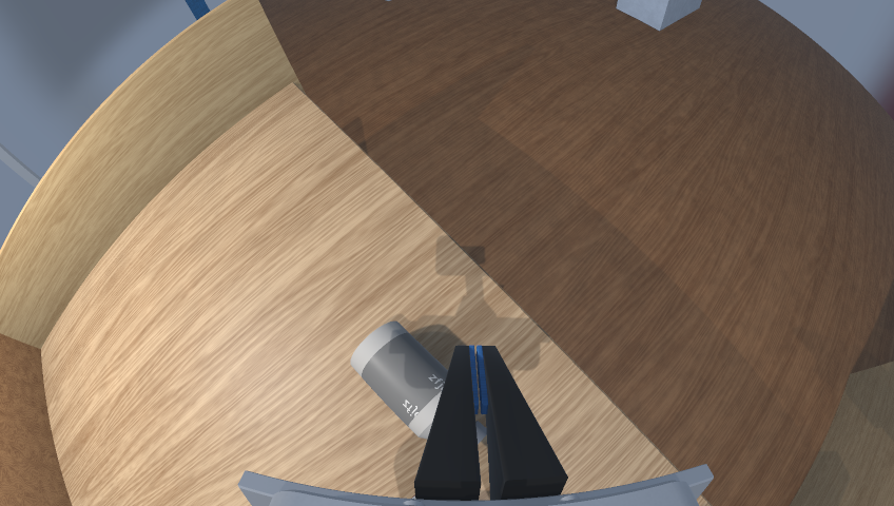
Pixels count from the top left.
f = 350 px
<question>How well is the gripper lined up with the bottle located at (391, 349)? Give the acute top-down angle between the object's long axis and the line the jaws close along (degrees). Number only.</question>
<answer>43</answer>
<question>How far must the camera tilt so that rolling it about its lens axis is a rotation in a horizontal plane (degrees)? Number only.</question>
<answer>25</answer>
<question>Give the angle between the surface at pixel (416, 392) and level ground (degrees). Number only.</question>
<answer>0</answer>
